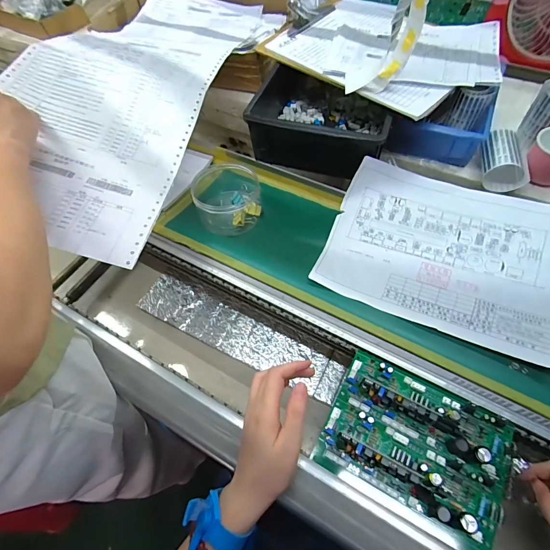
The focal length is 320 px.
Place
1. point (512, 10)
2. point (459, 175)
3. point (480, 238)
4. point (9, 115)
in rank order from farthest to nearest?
point (512, 10)
point (459, 175)
point (480, 238)
point (9, 115)

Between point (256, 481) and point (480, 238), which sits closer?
point (256, 481)

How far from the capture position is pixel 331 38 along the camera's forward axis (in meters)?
0.51

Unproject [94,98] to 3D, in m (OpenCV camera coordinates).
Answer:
(-0.238, -0.233, 0.439)

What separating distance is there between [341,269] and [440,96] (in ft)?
0.86

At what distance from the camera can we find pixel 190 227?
1.638ft

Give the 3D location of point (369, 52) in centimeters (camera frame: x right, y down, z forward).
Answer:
(14.3, -33.4, 48.7)

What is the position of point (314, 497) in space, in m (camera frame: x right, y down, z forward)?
(0.039, 0.216, 0.307)

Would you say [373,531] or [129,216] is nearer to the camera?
[373,531]

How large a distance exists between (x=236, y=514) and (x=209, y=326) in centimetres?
29.0

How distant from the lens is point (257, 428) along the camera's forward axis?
28.7 centimetres

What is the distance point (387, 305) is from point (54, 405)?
374 mm

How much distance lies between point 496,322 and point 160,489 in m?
0.72

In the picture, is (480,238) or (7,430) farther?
(480,238)

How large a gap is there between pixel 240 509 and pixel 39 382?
0.20 meters

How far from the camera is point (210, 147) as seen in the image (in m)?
0.57

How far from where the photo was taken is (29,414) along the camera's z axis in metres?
0.28

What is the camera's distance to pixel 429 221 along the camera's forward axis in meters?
0.44

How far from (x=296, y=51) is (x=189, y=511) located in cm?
60.2

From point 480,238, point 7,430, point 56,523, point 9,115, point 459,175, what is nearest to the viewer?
point 7,430

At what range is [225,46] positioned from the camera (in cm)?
54.0

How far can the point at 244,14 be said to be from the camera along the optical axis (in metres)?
0.68

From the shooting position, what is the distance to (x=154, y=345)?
505mm
